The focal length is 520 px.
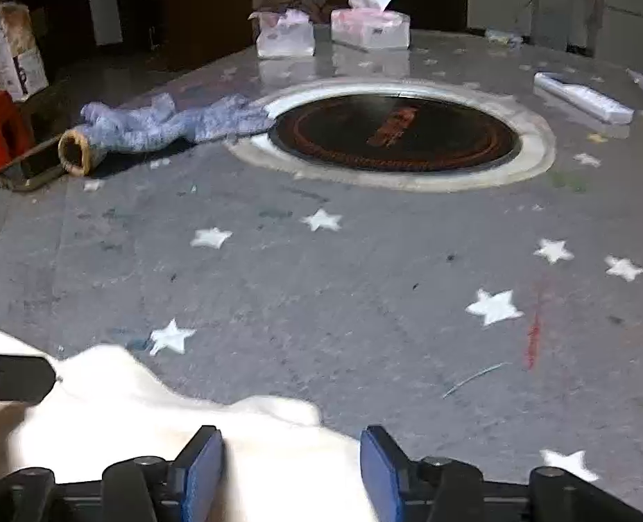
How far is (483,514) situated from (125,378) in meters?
0.163

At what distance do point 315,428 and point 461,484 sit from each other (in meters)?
0.082

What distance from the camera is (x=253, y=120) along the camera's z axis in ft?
1.562

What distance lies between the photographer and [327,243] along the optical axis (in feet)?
0.976

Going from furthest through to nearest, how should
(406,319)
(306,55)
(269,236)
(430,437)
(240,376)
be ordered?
(306,55) → (269,236) → (406,319) → (240,376) → (430,437)

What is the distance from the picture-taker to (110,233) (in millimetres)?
317

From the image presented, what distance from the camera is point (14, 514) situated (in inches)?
2.54

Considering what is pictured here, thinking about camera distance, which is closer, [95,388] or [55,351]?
[95,388]

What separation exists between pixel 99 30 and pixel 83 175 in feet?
16.316

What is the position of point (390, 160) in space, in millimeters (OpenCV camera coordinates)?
(56, -81, 407)

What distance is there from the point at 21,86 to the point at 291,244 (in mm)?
2127

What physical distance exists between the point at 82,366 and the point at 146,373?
3.0 cm

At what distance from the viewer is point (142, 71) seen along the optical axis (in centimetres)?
373.2

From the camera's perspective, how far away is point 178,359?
220mm

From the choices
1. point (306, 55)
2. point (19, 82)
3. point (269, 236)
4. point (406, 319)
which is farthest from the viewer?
point (19, 82)

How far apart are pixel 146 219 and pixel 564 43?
472.4cm

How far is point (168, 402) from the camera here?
0.605 feet

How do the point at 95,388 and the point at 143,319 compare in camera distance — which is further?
the point at 143,319

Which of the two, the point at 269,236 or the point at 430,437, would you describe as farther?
the point at 269,236

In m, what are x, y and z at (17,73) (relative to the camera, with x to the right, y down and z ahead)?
(-1.257, -0.829, 1.801)

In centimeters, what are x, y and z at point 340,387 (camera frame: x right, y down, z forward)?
(0.8, 5.1, 20.6)

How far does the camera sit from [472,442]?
18.0 centimetres

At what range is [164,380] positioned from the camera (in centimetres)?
20.9
